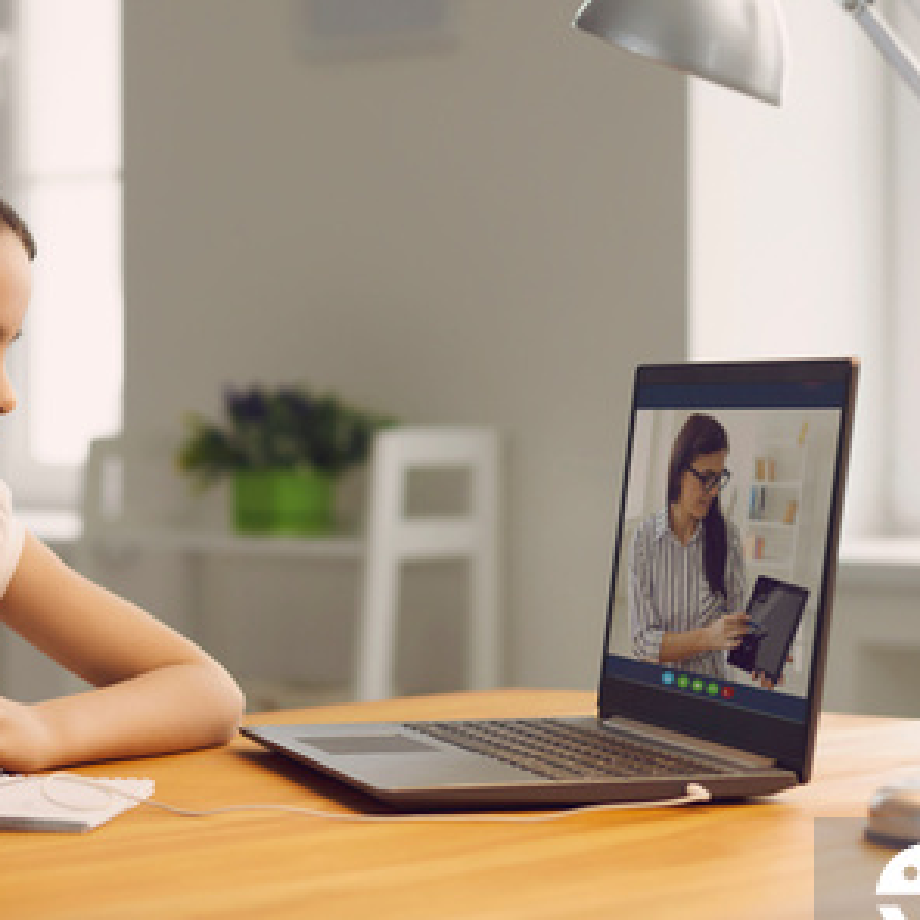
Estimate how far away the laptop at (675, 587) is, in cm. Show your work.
Edge pixels: (244, 732), (818, 729)
Physical size ≈ 33.4 cm
Size in pixels = √((818 - 244)² + (732 - 729)²) = 574 px
Focal length ≈ 2230 px
Distance = focal length × physical size / size in pixels = 2230 × 33.4 / 574 = 129.8 cm
